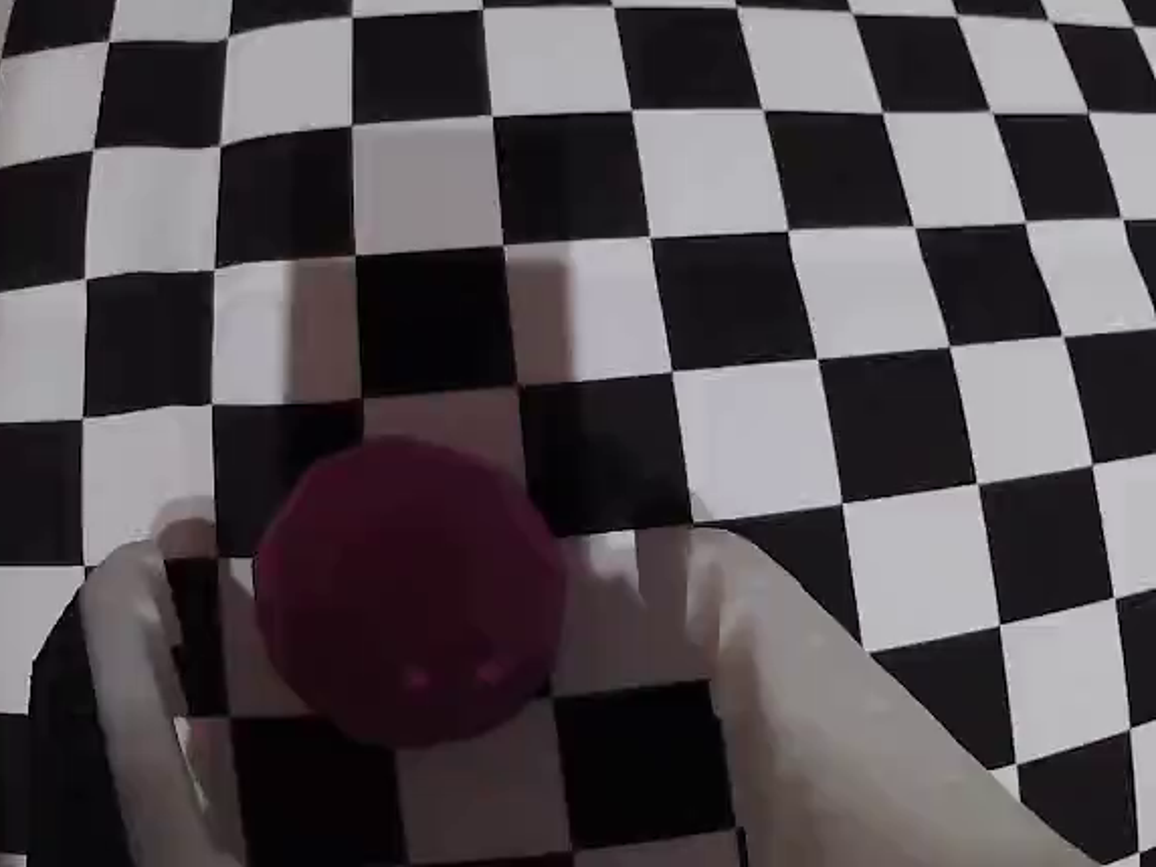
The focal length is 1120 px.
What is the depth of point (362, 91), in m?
0.157
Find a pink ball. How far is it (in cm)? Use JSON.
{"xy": [409, 595], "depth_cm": 10.7}
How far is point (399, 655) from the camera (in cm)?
10.7
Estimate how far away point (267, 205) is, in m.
0.150
